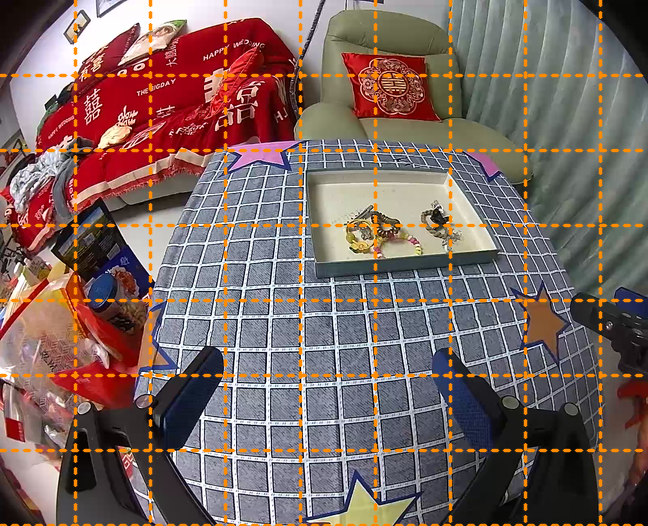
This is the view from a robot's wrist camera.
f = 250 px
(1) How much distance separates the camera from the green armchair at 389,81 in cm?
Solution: Roughly 83.3 cm.
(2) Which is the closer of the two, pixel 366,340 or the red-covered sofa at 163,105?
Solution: The nearer one is pixel 366,340.
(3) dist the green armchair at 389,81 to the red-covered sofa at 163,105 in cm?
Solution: My estimate is 131.4 cm.
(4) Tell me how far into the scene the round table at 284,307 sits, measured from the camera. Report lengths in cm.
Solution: I'd say 30.7 cm.
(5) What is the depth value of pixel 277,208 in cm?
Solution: Looks like 40.6 cm.
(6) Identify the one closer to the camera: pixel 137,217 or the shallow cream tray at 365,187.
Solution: Pretty sure it's the shallow cream tray at 365,187.
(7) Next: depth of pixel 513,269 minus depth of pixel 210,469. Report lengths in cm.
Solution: Around 15.2 cm deeper.
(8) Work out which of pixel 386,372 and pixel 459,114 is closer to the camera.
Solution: Pixel 386,372, I think.
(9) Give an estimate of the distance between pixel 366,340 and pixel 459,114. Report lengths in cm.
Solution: roughly 139.8 cm
